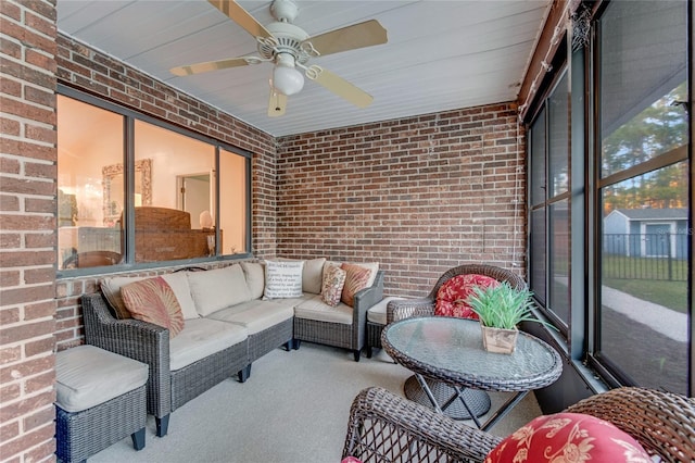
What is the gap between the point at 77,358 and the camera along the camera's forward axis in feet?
5.90

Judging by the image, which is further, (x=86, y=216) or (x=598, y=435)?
(x=86, y=216)

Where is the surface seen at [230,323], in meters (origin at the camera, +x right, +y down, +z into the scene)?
(-0.97, 0.77, 2.49)

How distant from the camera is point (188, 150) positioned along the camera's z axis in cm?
335

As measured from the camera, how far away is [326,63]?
93.6 inches

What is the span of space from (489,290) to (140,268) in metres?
2.80

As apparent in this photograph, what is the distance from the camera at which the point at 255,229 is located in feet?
13.2

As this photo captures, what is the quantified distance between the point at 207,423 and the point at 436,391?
1554 mm

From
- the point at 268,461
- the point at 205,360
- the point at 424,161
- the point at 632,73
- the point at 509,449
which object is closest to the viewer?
the point at 509,449

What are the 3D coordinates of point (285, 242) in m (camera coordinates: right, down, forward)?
(-0.90, 0.16, 4.30)

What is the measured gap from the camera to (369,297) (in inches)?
118

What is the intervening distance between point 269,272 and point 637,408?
311 centimetres

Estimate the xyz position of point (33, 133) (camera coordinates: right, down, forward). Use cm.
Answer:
(-133, -41, 126)

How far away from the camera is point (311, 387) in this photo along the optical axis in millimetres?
2328

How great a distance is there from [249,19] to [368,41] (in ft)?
1.88

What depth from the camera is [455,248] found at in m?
3.36

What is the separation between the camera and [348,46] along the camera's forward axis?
5.12 ft

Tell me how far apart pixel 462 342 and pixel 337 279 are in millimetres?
1710

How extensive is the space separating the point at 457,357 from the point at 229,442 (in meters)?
1.38

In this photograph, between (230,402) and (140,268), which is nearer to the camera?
(230,402)

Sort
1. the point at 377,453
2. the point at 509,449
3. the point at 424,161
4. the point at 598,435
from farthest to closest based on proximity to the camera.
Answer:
the point at 424,161
the point at 377,453
the point at 509,449
the point at 598,435

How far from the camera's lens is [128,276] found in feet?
8.13

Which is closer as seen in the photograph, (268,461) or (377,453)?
(377,453)
